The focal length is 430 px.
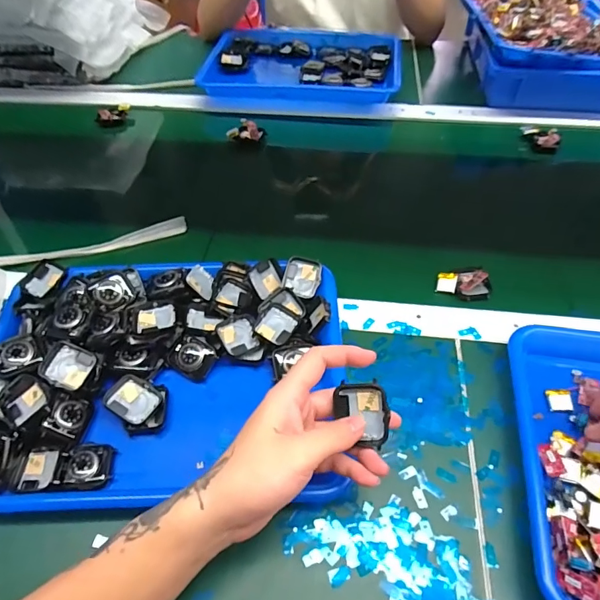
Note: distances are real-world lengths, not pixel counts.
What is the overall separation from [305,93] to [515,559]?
2.241 ft

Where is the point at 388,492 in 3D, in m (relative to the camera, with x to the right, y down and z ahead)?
(0.071, 0.159, 0.338)

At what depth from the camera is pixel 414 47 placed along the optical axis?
0.904 m

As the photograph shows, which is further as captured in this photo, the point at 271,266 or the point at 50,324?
the point at 271,266

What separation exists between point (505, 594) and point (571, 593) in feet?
0.136

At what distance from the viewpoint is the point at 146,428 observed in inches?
14.28

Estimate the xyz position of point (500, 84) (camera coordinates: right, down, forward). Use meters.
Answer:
(0.307, -0.324, 0.711)

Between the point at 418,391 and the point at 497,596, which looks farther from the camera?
the point at 418,391

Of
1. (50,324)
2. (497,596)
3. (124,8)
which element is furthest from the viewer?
(124,8)

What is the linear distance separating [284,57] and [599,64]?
19.61 inches

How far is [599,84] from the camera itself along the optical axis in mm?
692

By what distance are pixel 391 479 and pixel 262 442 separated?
148mm

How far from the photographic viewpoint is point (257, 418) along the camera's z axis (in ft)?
0.884

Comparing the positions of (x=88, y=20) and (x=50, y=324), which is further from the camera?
(x=88, y=20)

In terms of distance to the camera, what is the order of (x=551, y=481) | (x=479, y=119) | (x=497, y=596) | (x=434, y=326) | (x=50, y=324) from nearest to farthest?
(x=497, y=596) → (x=551, y=481) → (x=50, y=324) → (x=434, y=326) → (x=479, y=119)

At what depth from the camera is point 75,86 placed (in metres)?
0.774

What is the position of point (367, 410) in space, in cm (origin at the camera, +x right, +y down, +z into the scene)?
(4.8, 8.2, 30.4)

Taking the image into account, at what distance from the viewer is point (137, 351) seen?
39.3 cm

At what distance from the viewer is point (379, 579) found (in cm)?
29.8

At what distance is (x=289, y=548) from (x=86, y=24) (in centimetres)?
81.6

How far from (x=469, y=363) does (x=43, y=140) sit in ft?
2.804

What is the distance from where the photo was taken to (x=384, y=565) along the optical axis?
0.303 metres

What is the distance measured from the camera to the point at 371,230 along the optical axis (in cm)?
119.6
